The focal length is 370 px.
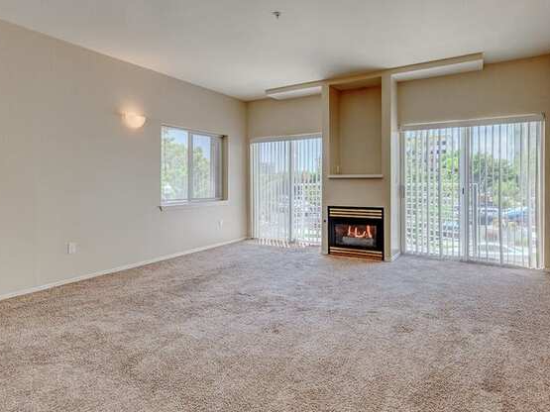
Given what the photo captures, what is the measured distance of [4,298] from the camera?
356 centimetres

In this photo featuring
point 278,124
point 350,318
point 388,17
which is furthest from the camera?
point 278,124

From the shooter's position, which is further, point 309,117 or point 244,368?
point 309,117

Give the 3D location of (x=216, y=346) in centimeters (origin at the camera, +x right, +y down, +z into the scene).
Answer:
(-40, 95, 248)

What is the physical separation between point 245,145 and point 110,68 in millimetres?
2945

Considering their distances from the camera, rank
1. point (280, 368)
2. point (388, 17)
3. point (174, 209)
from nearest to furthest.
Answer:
point (280, 368), point (388, 17), point (174, 209)

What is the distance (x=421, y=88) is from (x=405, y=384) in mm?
4512

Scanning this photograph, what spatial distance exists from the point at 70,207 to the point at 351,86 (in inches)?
168

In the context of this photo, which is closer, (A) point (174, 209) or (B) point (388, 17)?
(B) point (388, 17)

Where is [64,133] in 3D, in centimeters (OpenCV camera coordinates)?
(-233, -81, 408)

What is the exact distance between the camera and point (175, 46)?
4212mm

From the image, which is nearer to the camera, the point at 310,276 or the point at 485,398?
the point at 485,398

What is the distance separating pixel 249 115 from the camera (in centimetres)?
704

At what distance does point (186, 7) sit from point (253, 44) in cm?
102

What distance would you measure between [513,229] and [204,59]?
4.56m

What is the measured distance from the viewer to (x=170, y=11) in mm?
3379

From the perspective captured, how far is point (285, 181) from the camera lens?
6.70 meters

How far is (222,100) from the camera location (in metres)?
6.42

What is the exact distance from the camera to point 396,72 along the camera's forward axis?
502 centimetres

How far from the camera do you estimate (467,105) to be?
4.99 meters

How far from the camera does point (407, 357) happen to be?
230cm

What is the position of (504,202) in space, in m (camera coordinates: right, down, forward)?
(3.01, -0.05, 4.77)

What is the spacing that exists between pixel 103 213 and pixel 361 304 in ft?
10.6
